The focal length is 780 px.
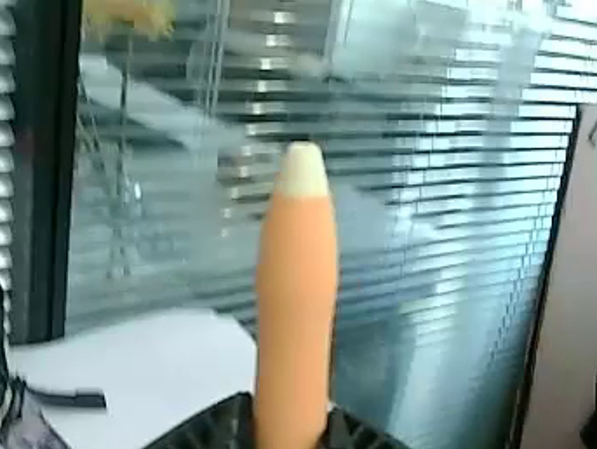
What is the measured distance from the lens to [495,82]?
1.05 meters

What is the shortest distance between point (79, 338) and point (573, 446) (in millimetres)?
921

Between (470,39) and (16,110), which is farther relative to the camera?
(470,39)

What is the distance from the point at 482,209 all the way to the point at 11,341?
2.195 ft

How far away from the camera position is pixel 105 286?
788 mm

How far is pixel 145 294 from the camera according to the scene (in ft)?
2.70

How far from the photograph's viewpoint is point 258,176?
0.87 meters

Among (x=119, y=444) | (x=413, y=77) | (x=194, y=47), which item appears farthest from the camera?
(x=413, y=77)

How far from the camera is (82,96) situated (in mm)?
704

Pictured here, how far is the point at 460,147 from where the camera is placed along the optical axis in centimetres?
104.7

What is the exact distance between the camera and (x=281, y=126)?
2.825 feet

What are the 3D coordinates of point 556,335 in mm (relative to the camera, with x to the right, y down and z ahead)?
(387, 165, 1159)

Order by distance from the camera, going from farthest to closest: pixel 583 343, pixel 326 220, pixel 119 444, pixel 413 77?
1. pixel 583 343
2. pixel 413 77
3. pixel 119 444
4. pixel 326 220

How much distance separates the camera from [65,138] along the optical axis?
68.0 centimetres

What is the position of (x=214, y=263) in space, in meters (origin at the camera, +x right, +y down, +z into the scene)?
(-0.092, 0.043, 0.866)

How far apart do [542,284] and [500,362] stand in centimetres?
18.3

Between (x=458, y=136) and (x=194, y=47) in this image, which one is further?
(x=458, y=136)

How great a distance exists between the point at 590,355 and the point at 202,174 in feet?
2.51

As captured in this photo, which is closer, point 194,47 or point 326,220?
point 326,220

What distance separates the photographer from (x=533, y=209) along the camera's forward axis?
1186 mm

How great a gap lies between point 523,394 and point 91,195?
73.8 cm

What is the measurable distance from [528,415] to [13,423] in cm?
85.4

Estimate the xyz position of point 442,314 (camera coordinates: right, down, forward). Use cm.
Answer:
(21.2, 13.1, 113.6)
